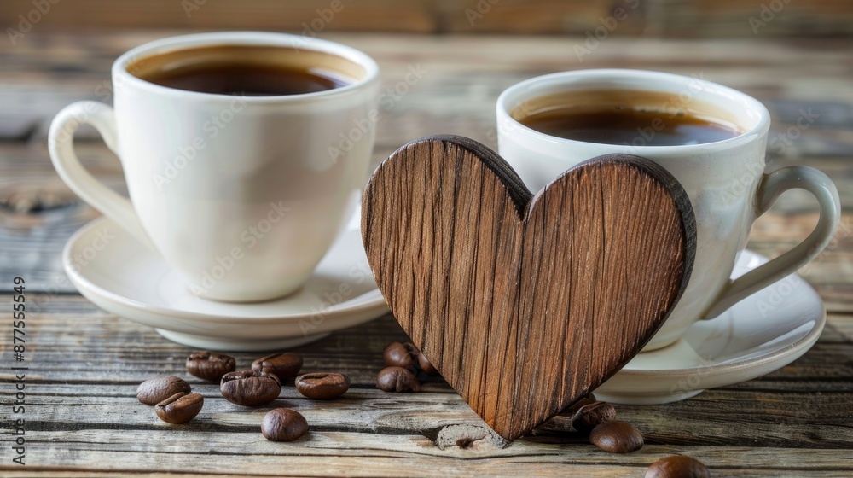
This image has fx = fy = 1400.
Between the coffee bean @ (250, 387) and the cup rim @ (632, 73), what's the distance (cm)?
12.7 cm.
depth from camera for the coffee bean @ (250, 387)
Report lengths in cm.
33.9 cm.
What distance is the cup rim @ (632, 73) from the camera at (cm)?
36.4 cm.
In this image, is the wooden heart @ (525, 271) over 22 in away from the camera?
No.
